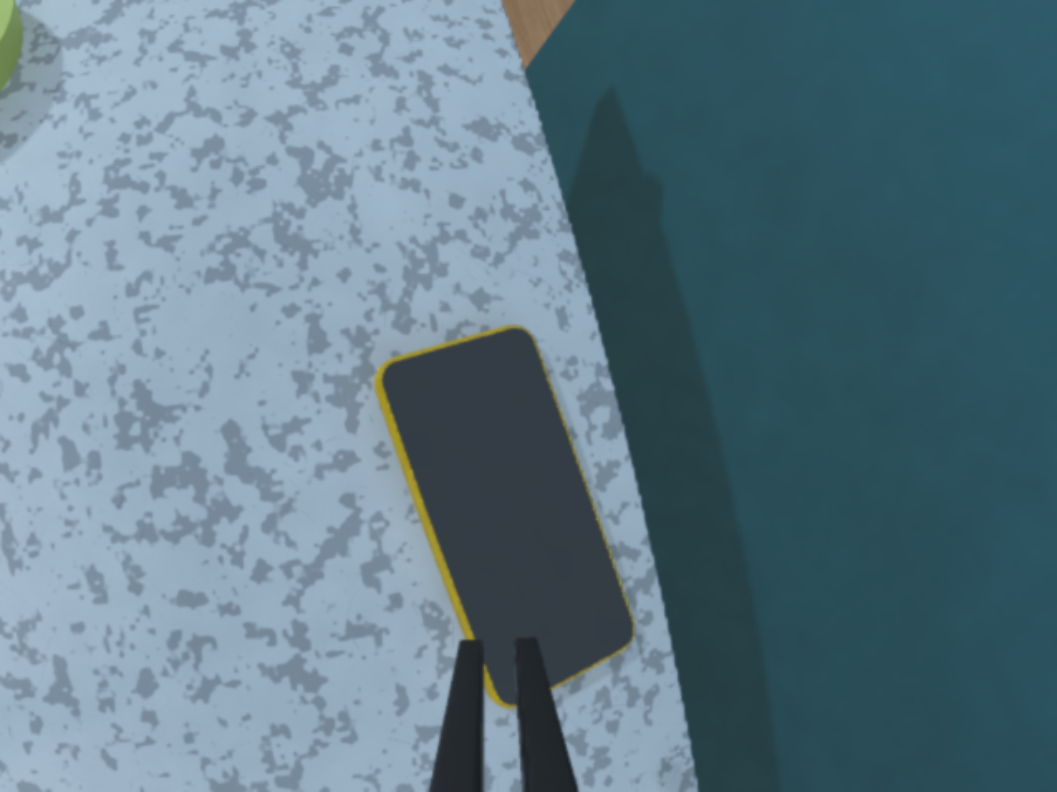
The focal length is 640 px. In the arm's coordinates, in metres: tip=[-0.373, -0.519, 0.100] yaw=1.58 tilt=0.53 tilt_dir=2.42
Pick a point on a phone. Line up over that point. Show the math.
Phone: at (506, 504)
Spot straight below the gripper: (415, 612)
Gap right in the picture ≈ 0.035 m
Gap up in the picture ≈ 0.041 m
Picture right, in the arm's axes = (cos(yaw), sin(yaw)) = (cos(1.58), sin(1.58)) = (-0.009, 1.000)
Picture up, in the arm's axes = (-sin(yaw), cos(yaw)) = (-1.000, -0.009)
Move = gap right × picture right + gap up × picture up = 0.035 × (-0.009, 1.000) + 0.041 × (-1.000, -0.009) = (-0.041, 0.035) m
Goal = tip + move = (-0.373, -0.519) + (-0.041, 0.035) = (-0.414, -0.484) m
Length of the move = √((-0.041)² + 0.035²) = 0.054 m
Already lined up (within 0.02 m)? 0.054 ≥ 0.02, so no
